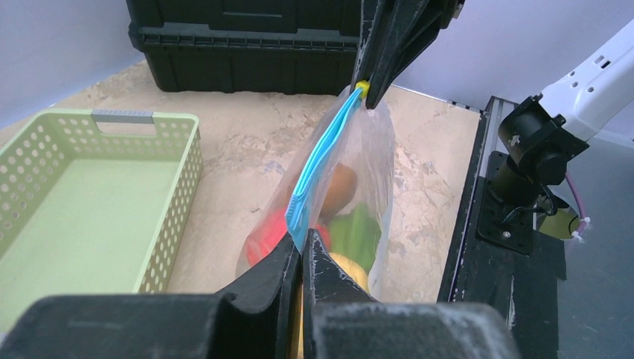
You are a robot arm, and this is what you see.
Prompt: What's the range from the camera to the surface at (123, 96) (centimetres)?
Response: 60.5 centimetres

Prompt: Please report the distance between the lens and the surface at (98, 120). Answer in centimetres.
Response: 43.3 centimetres

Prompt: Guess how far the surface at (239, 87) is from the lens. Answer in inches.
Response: 24.9 inches

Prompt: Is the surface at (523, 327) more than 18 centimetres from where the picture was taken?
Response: yes

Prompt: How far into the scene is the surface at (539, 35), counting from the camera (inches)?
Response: 23.1 inches

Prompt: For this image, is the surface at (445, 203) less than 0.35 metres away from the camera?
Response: no

